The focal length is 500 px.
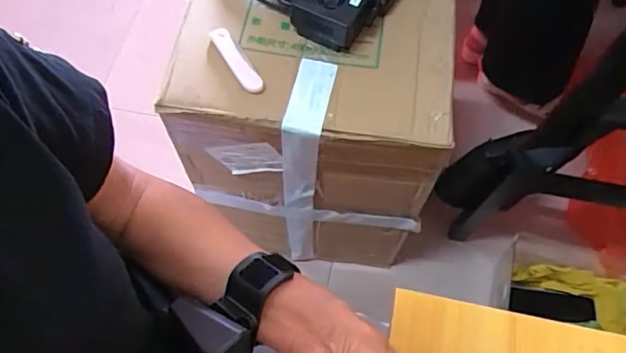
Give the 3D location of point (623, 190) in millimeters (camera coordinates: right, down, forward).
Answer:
(442, 20, 718)

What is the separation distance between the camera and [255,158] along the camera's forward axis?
63.2cm

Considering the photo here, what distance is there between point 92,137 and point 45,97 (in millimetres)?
37

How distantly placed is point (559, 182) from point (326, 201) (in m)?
0.34

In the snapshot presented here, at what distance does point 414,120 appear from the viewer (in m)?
0.56

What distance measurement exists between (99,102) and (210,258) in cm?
13.2

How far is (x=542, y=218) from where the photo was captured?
1.01 metres

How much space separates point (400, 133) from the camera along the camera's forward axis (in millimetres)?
548

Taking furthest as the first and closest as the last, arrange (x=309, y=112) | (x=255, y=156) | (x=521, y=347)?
(x=255, y=156) → (x=309, y=112) → (x=521, y=347)

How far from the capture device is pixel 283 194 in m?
0.72

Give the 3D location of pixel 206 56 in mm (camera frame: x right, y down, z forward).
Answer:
(-125, -141, 585)

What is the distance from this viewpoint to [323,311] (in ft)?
1.06

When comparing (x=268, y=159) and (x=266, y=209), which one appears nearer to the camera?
(x=268, y=159)

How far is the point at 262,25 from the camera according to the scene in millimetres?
605

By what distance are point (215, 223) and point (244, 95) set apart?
22.5 cm

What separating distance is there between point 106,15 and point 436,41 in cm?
93.6

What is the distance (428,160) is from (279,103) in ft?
0.59

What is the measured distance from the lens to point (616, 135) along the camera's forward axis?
3.124 feet

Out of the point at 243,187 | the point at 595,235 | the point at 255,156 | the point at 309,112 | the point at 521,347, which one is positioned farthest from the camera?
the point at 595,235

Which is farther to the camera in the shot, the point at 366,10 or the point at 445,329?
the point at 366,10

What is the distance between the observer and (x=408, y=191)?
2.187ft

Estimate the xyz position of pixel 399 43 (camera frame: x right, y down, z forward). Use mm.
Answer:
(104, -160, 604)
